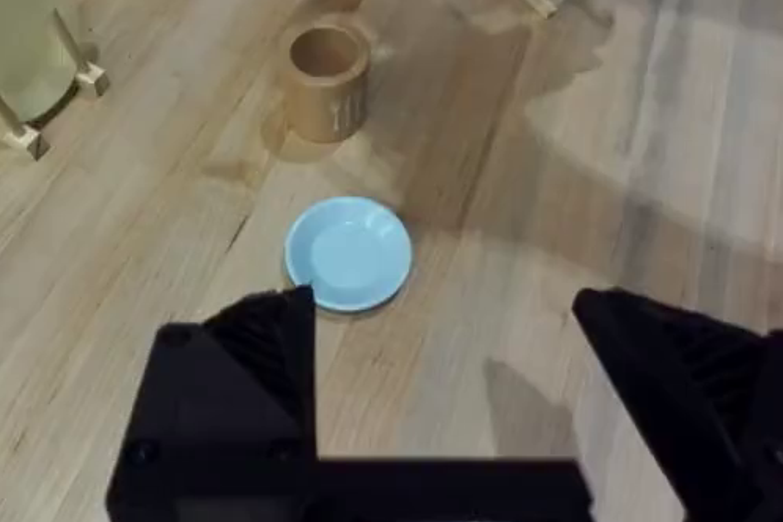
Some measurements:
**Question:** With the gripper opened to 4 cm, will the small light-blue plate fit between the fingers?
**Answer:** No

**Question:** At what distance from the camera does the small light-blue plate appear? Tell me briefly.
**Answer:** Maybe 36.3 cm.

